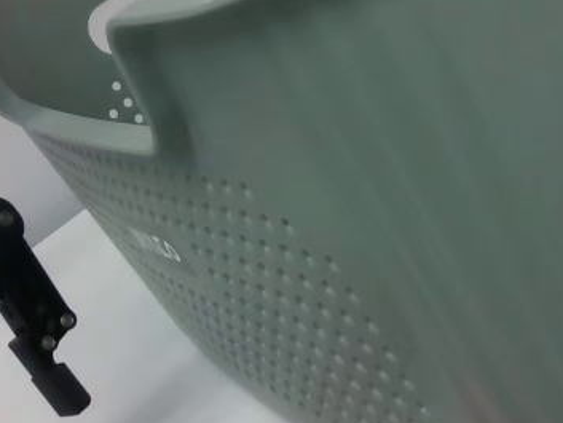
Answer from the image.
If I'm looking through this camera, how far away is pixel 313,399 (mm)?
It's roughly 328 millimetres from the lens.
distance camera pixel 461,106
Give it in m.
Roughly 0.183 metres from the viewpoint.
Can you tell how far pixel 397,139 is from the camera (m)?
Looks like 0.186 metres.
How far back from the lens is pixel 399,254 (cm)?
It's about 20.7 centimetres away.
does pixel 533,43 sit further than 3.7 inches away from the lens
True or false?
true
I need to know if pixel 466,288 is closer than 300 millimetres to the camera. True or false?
true
